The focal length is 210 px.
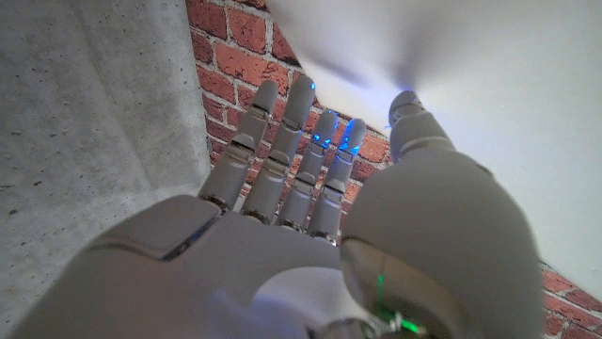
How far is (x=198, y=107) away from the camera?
0.689m

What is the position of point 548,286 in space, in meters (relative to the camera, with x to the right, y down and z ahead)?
(0.540, 0.224, 0.464)

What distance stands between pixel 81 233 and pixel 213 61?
49.9 cm

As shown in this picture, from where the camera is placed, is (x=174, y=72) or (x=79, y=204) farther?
(x=174, y=72)

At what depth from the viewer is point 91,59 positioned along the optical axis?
40.9 cm

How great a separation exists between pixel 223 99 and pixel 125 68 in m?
0.206

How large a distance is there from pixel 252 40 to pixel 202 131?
1.393ft

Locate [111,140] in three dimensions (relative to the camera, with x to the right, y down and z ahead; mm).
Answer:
(-455, -79, 492)

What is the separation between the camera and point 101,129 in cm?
46.6

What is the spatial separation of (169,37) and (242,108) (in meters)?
0.237

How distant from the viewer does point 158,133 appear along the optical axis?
1.952 feet

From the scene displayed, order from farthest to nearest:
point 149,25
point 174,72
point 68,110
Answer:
point 174,72, point 149,25, point 68,110

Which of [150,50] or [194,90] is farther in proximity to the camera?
[194,90]

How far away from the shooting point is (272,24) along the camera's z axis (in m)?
0.402

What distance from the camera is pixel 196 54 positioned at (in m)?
0.520

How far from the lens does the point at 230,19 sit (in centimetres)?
42.7

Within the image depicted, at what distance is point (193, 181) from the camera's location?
800mm
